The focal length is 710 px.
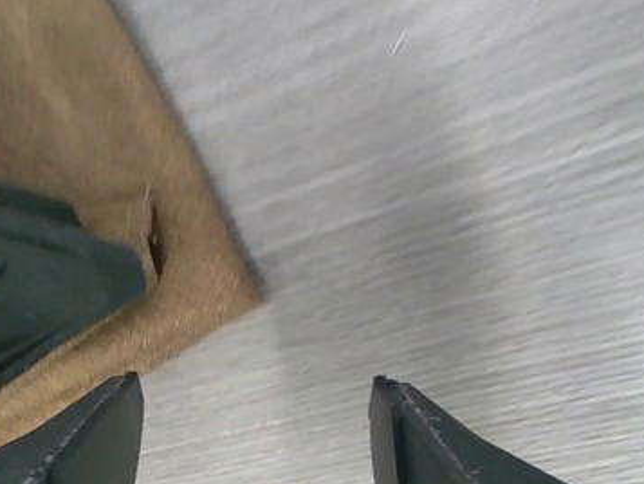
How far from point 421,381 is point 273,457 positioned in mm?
55

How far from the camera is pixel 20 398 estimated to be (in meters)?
0.24

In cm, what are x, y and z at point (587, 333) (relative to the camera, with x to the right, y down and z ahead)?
(7.1, 2.5, 19.4)

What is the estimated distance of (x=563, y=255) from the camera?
196 mm

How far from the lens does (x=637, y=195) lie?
0.626 ft

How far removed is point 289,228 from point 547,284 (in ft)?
0.25

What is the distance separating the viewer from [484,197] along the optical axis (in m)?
0.20

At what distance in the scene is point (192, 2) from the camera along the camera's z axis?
230 mm

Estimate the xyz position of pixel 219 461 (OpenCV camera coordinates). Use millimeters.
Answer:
(-34, 73, 227)

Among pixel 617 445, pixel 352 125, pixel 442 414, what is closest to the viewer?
pixel 442 414

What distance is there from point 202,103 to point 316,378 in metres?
0.09

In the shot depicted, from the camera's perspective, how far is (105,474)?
0.375 feet

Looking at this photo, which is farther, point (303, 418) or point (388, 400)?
point (303, 418)

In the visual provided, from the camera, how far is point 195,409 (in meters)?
0.23

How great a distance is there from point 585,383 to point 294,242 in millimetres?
92

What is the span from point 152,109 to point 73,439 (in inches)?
5.50

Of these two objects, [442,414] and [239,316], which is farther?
[239,316]

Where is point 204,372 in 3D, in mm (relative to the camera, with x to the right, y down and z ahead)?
(-39, 43, 228)

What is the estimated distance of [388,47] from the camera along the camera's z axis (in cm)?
21.1

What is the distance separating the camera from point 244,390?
0.22m

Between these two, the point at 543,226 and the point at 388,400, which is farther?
the point at 543,226

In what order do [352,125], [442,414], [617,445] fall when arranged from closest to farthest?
[442,414]
[617,445]
[352,125]
